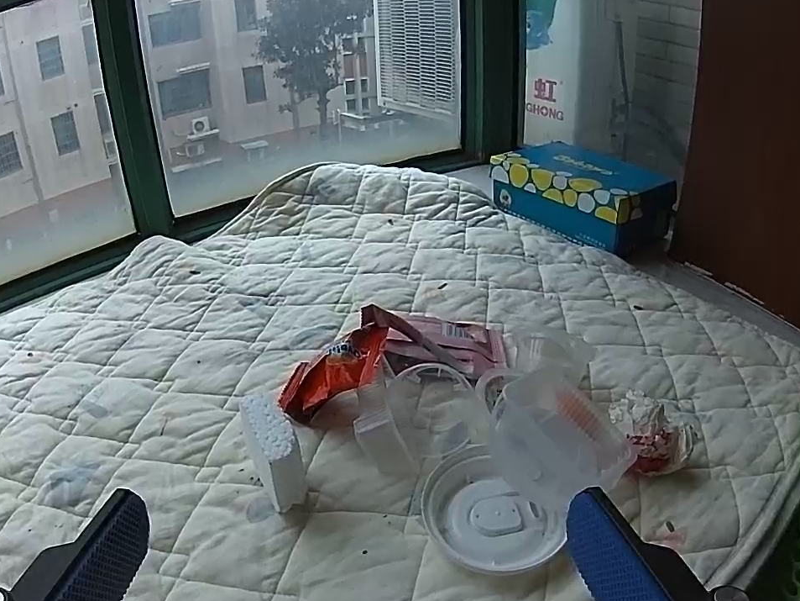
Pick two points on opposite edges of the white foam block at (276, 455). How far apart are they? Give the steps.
Actual span ~ 7.6 cm
Opposite edges: (256, 395), (294, 509)
Span in the image = sqrt((294 - 256)**2 + (509 - 395)**2) = 120 px
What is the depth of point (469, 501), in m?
0.321
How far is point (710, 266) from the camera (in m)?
0.523
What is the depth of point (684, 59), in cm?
94.4
